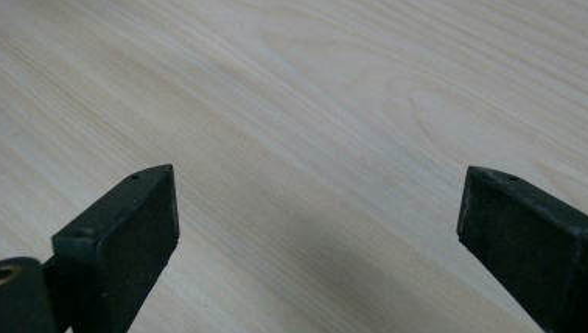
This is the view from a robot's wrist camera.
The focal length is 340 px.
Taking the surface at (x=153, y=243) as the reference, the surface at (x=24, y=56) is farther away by 10.7cm.
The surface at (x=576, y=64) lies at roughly 18.0cm from the camera.
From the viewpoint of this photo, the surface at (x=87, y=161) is 17.3cm away.
